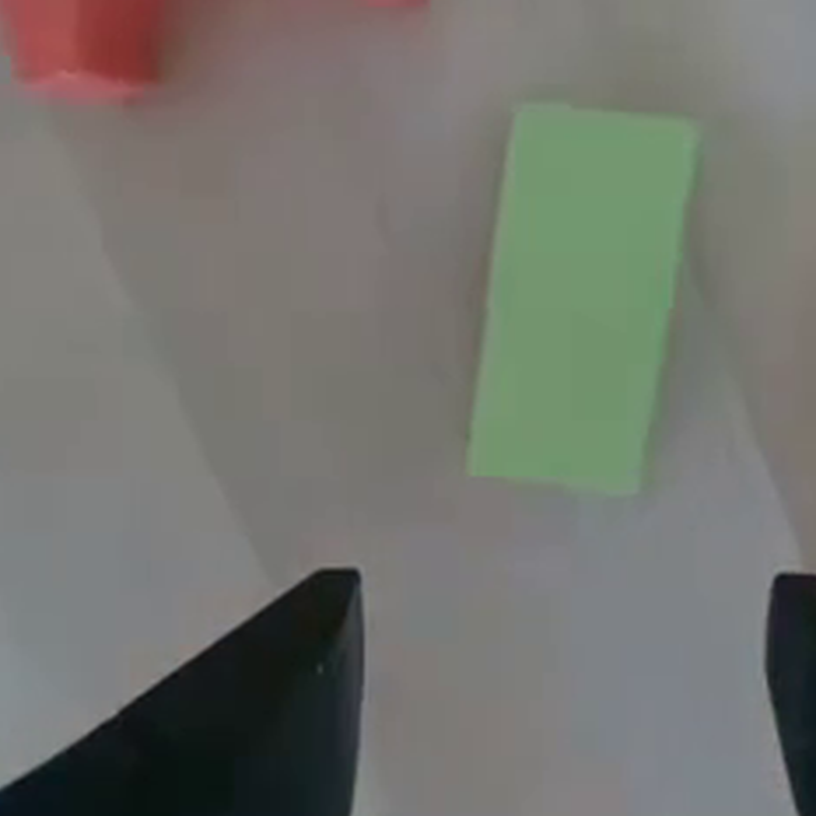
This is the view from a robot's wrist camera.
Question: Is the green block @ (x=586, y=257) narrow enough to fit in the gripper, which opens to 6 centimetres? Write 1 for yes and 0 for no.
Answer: 1

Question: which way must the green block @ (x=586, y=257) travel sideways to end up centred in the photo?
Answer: left

